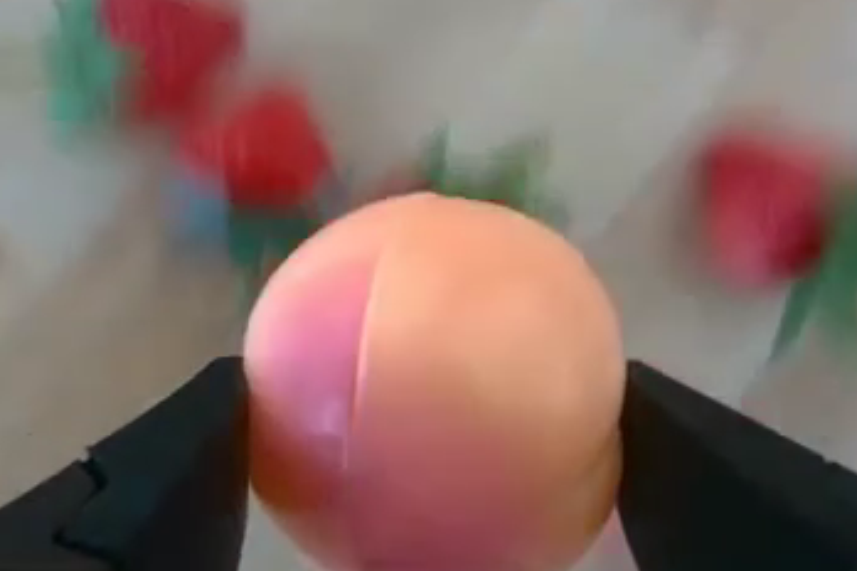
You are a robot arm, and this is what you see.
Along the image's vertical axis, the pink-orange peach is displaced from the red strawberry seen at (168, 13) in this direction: down.
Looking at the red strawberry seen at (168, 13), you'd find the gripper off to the right in this shot.
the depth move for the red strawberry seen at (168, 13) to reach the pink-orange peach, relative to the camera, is closer
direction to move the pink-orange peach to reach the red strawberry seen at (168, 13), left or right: left
